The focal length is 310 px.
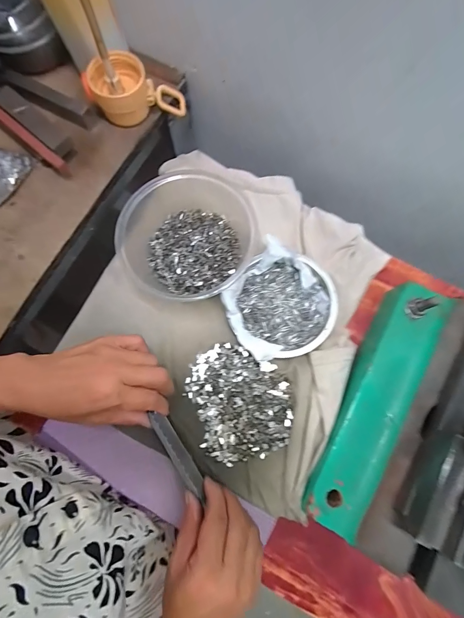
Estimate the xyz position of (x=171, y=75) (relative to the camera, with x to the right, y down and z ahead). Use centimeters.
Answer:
(-8.0, -31.1, 41.1)

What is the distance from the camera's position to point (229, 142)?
1.747 feet

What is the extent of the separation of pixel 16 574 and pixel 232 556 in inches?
5.94

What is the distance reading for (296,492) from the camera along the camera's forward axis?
30.1 centimetres

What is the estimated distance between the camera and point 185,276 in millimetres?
360

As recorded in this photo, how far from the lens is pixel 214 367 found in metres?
0.35

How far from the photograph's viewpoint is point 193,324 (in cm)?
36.5

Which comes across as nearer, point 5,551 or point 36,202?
point 5,551

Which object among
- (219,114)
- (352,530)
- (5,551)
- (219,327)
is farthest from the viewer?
(219,114)

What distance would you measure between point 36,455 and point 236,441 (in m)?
0.19

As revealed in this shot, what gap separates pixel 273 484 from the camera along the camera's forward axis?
0.32 meters

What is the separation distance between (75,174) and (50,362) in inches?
9.28

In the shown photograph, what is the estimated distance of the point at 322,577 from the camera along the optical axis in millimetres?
321

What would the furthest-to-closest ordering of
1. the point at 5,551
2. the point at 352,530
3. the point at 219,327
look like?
the point at 219,327 → the point at 352,530 → the point at 5,551

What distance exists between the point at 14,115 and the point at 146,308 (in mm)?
272

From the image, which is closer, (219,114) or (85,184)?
(85,184)

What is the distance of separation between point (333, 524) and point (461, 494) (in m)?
0.11

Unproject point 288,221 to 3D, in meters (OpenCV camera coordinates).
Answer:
(0.074, -0.114, 0.403)

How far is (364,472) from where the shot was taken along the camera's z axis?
0.932ft

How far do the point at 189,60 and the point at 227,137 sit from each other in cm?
13.5

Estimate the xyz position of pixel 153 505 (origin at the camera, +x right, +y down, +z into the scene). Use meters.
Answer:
(-0.085, 0.213, 0.333)

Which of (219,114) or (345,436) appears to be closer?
(345,436)

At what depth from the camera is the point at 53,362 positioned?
271mm
